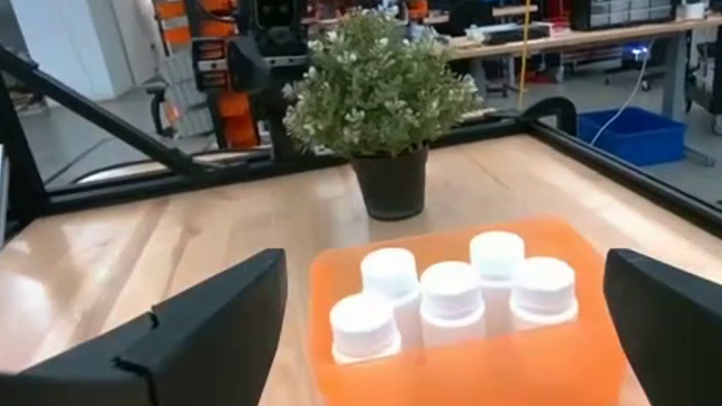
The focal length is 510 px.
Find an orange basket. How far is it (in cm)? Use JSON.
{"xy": [471, 388], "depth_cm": 27.3}
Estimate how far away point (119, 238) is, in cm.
58.9
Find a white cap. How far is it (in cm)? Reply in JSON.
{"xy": [494, 247], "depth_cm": 32.6}
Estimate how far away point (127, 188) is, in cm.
70.1
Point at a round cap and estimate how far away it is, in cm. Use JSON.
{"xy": [389, 281], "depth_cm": 31.7}
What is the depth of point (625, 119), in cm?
311.3
